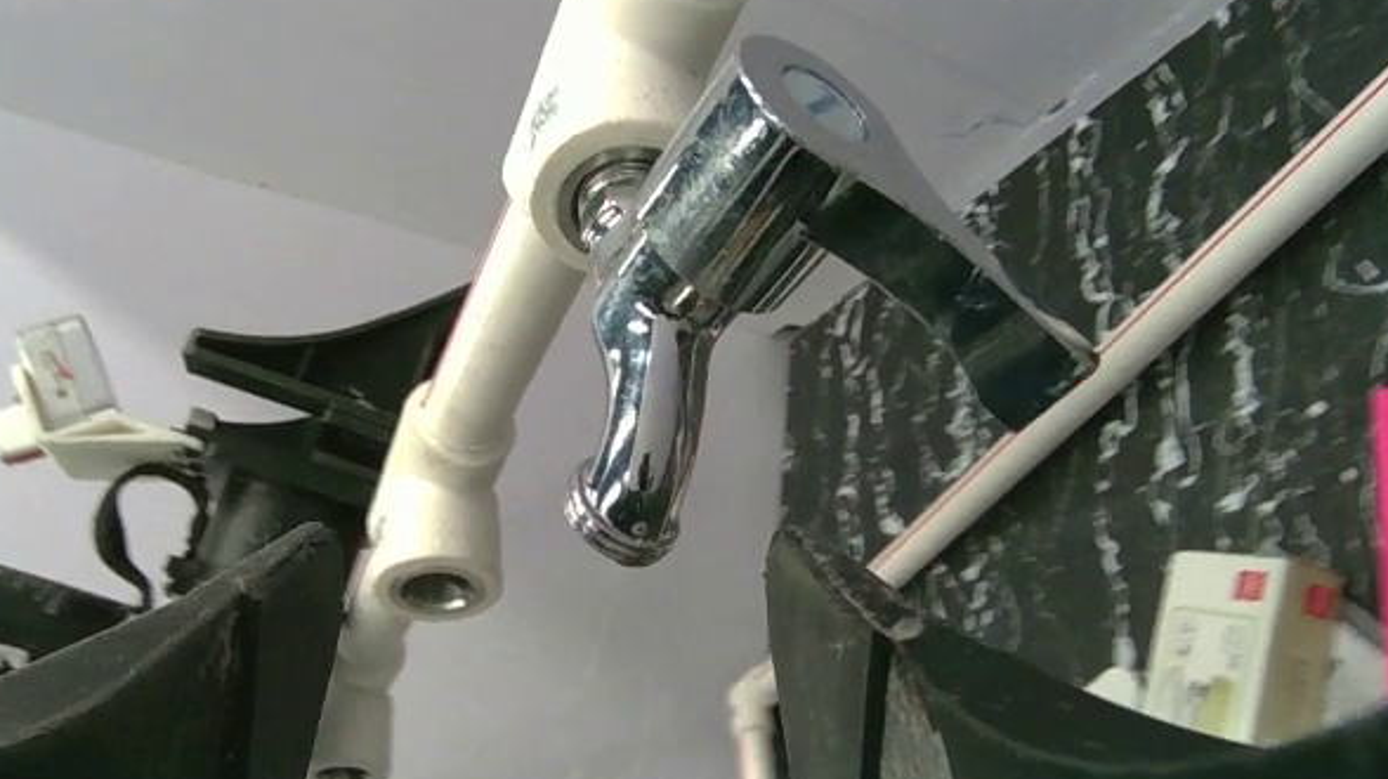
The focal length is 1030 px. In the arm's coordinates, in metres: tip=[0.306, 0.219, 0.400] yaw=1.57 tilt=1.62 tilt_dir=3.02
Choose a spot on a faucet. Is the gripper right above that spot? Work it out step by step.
Faucet: at (787, 182)
Spot straight below the gripper: right of the picture
Error right in the picture: about 0.055 m (measured parallel to the ground, though from here the point appears left of the landing spot)
Error up in the picture: about 0.022 m
Picture right, in the arm's axes = (cos(yaw), sin(yaw)) = (cos(1.57), sin(1.57)) = (0.001, 1.000)
Picture up, in the arm's axes = (-sin(yaw), cos(yaw)) = (-1.000, 0.001)
Move = error right * picture right + error up * picture up = 0.055 * (0.001, 1.000) + 0.022 * (-1.000, 0.001) = (-0.022, 0.055) m
Target = tip + move = (0.306, 0.219) + (-0.022, 0.055) = (0.284, 0.274) m
Length of the move = sqrt((-0.022)^2 + 0.055^2) = 0.059 m
Lined up (within 0.02 m)? 0.059 >= 0.02, so no
